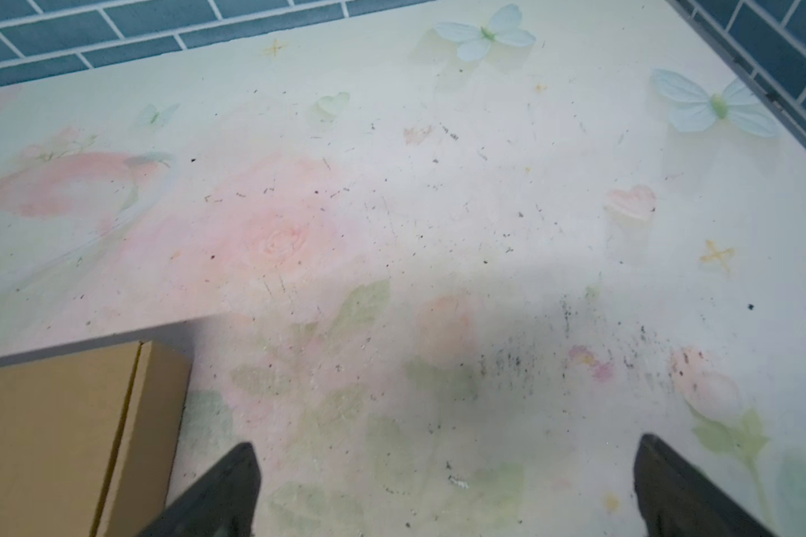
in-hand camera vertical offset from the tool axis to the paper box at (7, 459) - Down 10.6 cm.
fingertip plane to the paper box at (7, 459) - 7.7 cm.
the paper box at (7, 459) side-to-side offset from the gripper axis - Left 23.6 cm.
